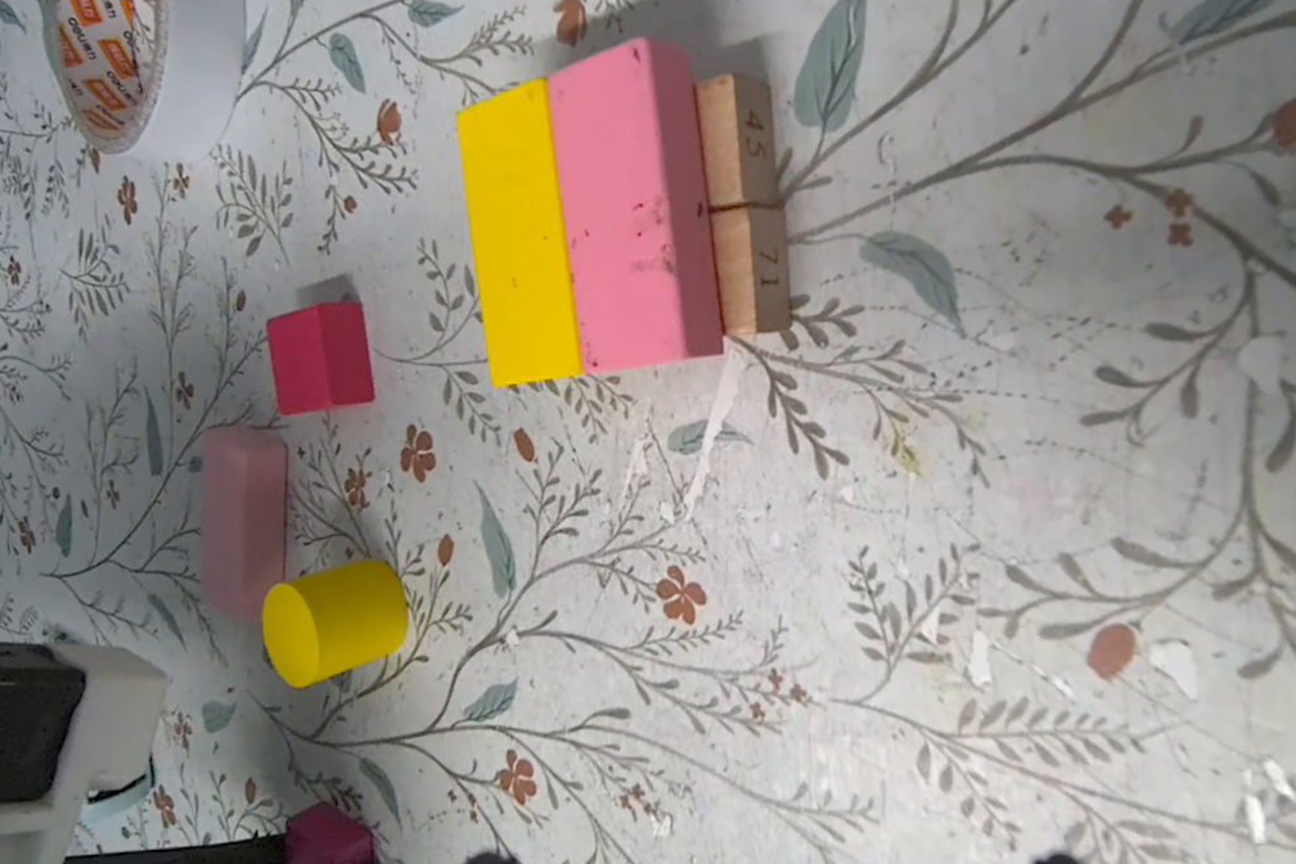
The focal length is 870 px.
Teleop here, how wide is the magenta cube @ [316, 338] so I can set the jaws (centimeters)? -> 3.2 centimeters
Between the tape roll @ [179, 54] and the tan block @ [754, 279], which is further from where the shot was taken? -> the tape roll
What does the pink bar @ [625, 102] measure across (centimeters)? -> 3.2 centimeters
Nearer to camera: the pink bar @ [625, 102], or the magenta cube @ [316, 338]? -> the pink bar
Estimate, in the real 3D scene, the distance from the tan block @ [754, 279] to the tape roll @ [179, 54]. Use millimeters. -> 230 millimeters
